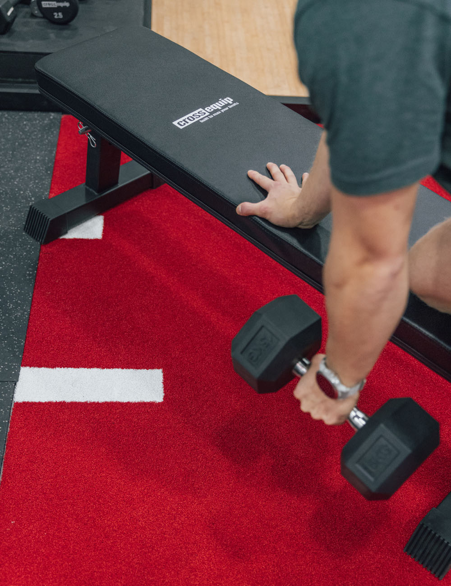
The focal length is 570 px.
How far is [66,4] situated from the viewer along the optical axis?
2135 millimetres

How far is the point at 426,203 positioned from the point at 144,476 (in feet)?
2.82

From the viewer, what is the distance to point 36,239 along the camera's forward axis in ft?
5.52

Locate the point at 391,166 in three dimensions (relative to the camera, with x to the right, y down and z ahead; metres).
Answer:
(0.17, -0.13, 0.58)

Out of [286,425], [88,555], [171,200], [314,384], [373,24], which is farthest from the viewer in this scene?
[171,200]

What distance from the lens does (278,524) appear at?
120 cm

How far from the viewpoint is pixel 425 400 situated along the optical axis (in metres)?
1.44

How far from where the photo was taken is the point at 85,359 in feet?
4.68

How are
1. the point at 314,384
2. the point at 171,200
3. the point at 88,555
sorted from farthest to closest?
the point at 171,200, the point at 88,555, the point at 314,384

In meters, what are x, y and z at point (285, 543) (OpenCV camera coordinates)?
(0.12, 0.51, 1.17)

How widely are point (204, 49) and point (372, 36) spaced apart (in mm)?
2176

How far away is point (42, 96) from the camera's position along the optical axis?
2.11m

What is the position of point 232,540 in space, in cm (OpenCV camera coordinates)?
(1, 50, 117)

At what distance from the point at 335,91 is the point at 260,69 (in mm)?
2035

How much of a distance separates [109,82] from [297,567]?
119 cm

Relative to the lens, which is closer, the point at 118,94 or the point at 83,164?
the point at 118,94

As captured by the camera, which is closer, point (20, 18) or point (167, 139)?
point (167, 139)

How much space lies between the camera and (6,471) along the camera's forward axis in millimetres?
1211

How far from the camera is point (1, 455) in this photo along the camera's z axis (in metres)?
1.23

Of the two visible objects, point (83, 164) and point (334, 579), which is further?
point (83, 164)

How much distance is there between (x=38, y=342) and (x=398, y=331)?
883 millimetres

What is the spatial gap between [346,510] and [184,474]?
0.36 m

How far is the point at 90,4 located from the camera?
7.62 feet
